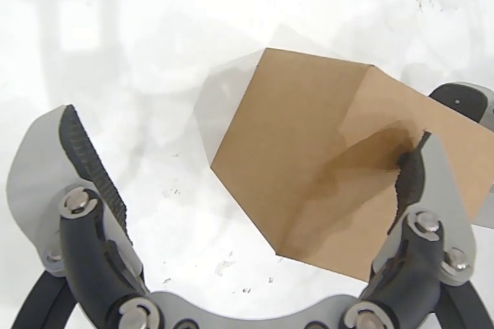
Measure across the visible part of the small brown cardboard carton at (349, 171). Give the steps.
Physical size ~ 8.1 cm
Edges: (300, 260), (399, 82)
Size in pixels = sqrt((399 - 300)**2 + (260 - 82)**2) = 204 px
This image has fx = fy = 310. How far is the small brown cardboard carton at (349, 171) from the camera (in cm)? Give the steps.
Distance from the camera = focal length * physical size / size in pixels = 310 * 8.1 / 204 = 12.3 cm
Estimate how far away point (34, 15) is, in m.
0.13
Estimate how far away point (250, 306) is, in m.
0.24
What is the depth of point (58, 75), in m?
0.14
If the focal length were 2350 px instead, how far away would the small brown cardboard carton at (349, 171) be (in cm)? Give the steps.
Distance from the camera = focal length * physical size / size in pixels = 2350 * 8.1 / 204 = 93.3 cm
